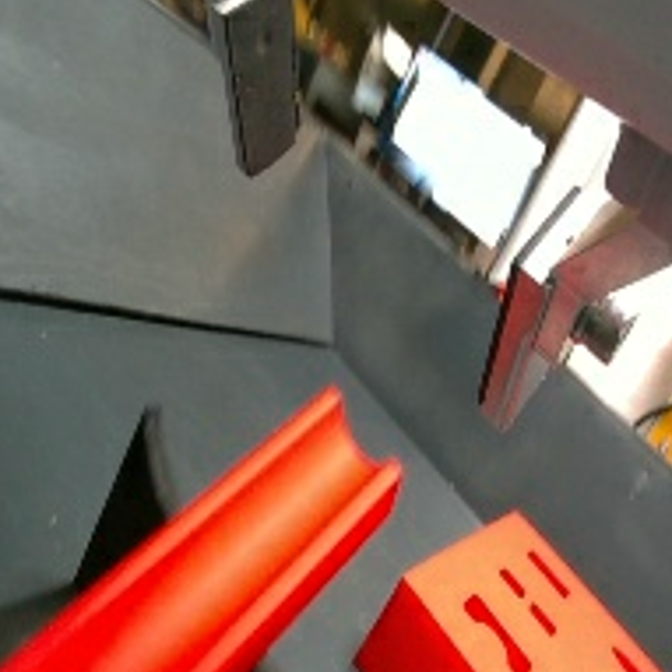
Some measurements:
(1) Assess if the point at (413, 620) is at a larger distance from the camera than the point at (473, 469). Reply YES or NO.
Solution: NO.
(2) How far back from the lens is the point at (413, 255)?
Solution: Maybe 63.0 cm.
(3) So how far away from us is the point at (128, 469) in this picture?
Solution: The camera is 20.5 cm from the point at (128, 469).
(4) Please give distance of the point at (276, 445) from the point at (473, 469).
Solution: About 41.8 cm apart.
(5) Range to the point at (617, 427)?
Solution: The camera is 51.8 cm from the point at (617, 427).
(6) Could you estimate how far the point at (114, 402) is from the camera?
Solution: 32.8 cm or so.
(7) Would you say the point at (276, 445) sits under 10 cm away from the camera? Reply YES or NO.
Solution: NO.
